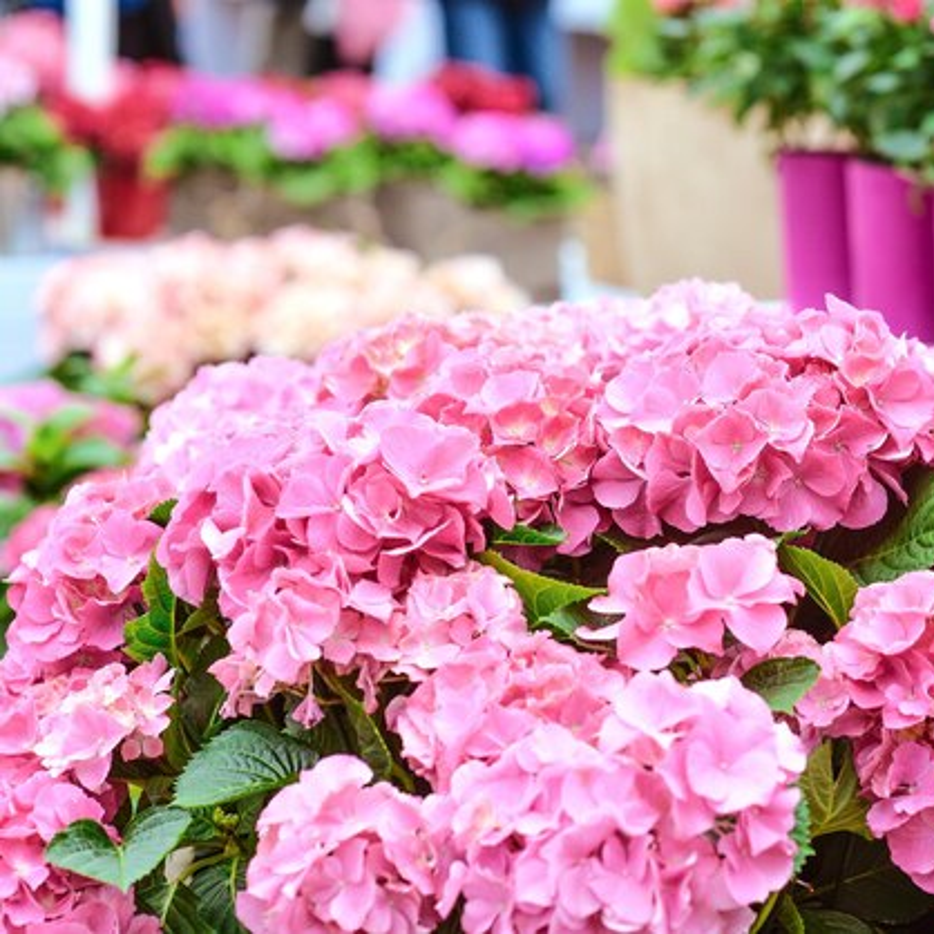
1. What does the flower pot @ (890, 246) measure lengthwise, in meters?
End to end, the flower pot @ (890, 246) spans about 0.13 metres.
